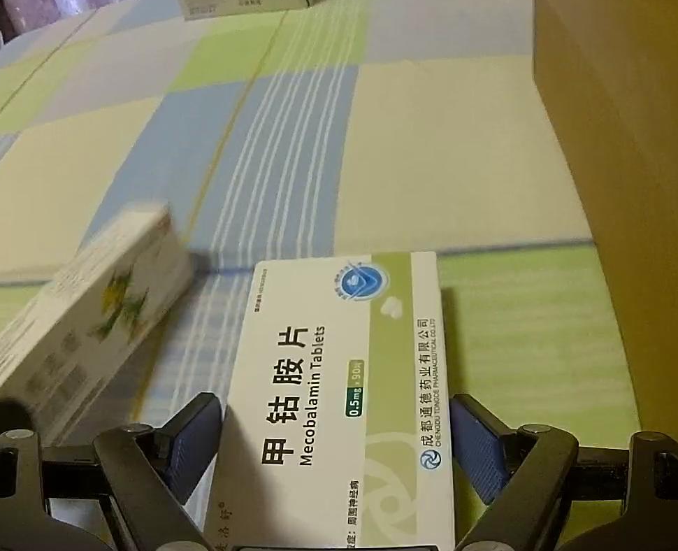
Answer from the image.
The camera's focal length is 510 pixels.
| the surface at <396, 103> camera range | 11.7 in |
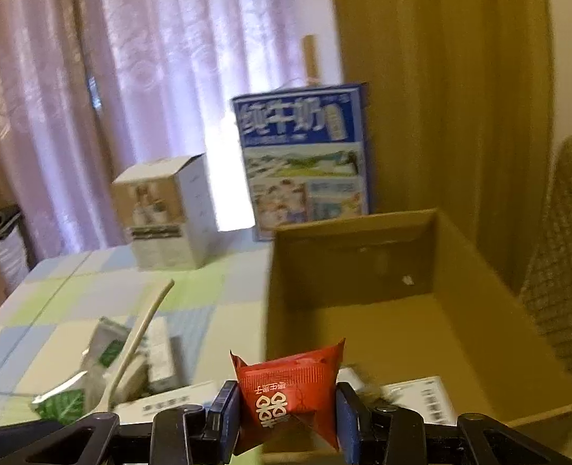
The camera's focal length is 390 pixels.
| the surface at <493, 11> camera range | 26.1 in |
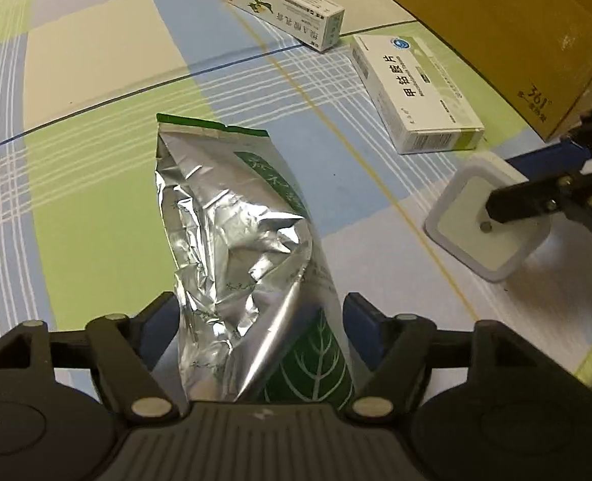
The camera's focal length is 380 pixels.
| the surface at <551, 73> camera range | 9.7 in |
